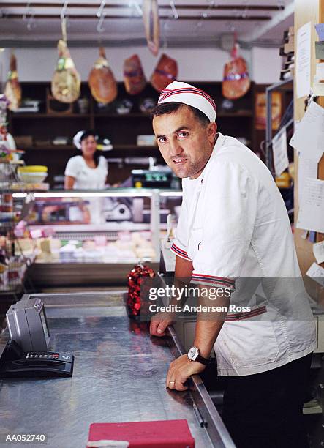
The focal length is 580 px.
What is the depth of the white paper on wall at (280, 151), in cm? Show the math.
Edge pixels: (284, 126), (276, 176)
Real size ≈ 31.8 cm
Size in pixels = √((284 − 276)² + (176 − 126)²) = 51 px
Depth = focal length × real size / size in pixels = 580 × 31.8 / 51 = 361.6 cm
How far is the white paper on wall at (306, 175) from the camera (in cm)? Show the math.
Edge pixels: (300, 154), (300, 202)
Real size ≈ 23.7 cm
Size in pixels = 202 − 154 = 48 px
Depth = focal length × real size / size in pixels = 580 × 23.7 / 48 = 286.4 cm
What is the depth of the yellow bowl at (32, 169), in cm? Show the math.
Edge pixels: (17, 169), (47, 168)
Real size ≈ 27.4 cm
Size in pixels = √((47 − 17)² + (169 − 168)²) = 30 px
Depth = focal length × real size / size in pixels = 580 × 27.4 / 30 = 529.7 cm
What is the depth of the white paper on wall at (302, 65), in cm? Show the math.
Edge pixels: (303, 25), (302, 97)
Real size ≈ 36.2 cm
Size in pixels = √((303 − 302)² + (97 − 25)²) = 72 px
Depth = focal length × real size / size in pixels = 580 × 36.2 / 72 = 291.6 cm
